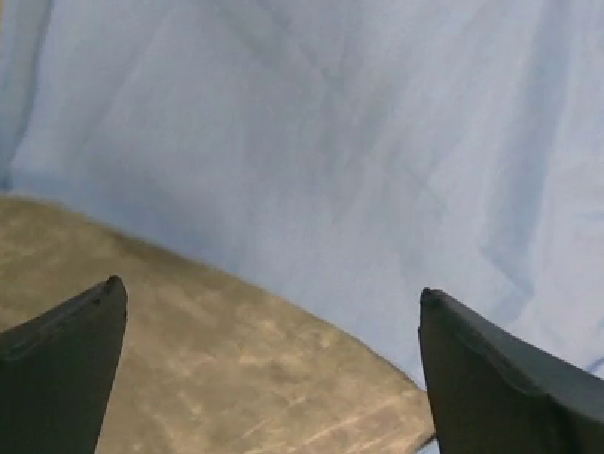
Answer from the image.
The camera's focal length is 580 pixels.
As far as I can tell, the point at (354, 63) is 11 inches from the camera.
Of the point at (194, 316) and the point at (557, 384), the camera is farther from the point at (194, 316).
From where the picture was taken, the point at (336, 119) is about 12 inches away.
The z-distance from the camera to the point at (127, 15) is 9 inches.
Out of the point at (265, 134) and the point at (603, 49), the one further from the camera is the point at (603, 49).
The point at (127, 15) and the point at (336, 119) are 4 inches apart.
